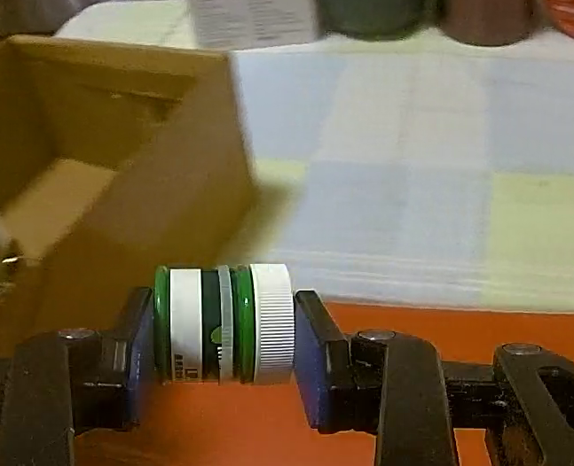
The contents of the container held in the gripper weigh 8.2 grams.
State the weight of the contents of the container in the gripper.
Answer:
The contents weigh 8.2 grams.
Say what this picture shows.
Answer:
A gripper with dark jaws holds a small green bottle with a white cap sideways above a table with a checked cloth and an orange-red surface, beside an open cardboard box.
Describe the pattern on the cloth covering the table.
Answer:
It has a pattern of large pale checks in blue, white and yellow-green.
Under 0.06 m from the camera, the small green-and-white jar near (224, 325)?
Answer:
no
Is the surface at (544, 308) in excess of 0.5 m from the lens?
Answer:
no
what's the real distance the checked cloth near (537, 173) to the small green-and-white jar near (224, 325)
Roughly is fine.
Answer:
Somewhere around 0.42 m.
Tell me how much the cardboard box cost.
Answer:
I can't tell what the box cost from the photo.
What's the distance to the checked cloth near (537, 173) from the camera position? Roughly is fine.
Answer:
Maybe 0.49 m.
